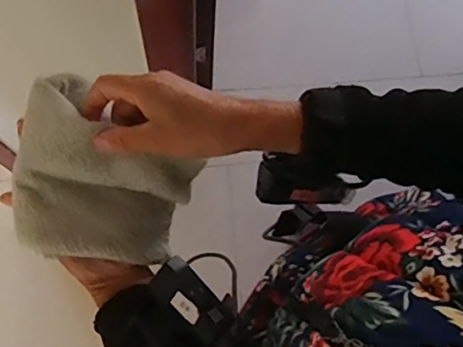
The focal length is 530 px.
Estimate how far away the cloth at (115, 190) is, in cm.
43.8
